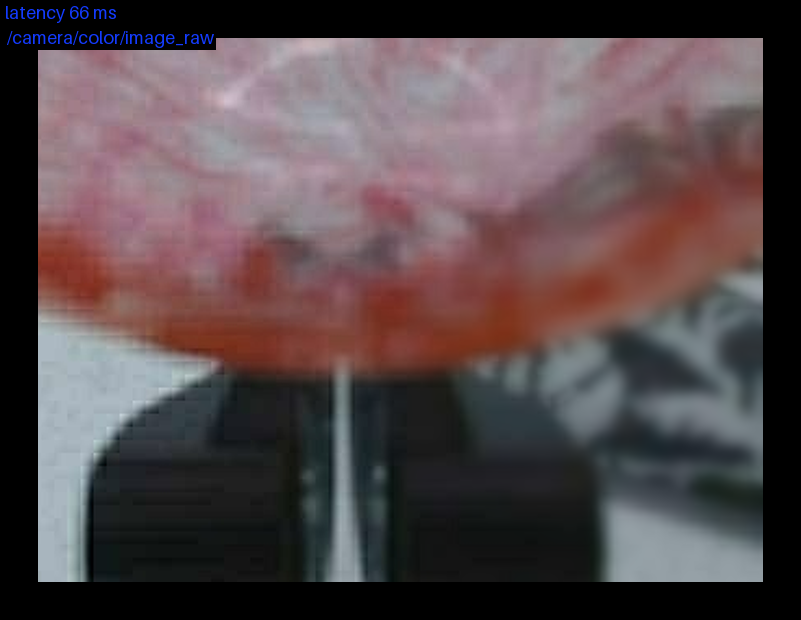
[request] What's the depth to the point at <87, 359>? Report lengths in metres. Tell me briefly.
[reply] About 0.263 metres.
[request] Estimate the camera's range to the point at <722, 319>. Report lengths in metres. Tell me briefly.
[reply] 0.272 metres, roughly.
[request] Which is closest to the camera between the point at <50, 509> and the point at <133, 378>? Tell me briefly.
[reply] The closer one is the point at <50, 509>.
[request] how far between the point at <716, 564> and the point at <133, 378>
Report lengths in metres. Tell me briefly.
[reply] Approximately 0.137 metres.
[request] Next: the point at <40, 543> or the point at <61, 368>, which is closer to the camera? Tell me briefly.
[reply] The point at <40, 543>, by the look of it.
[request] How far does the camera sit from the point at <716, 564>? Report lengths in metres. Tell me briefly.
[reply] It's roughly 0.209 metres from the lens.
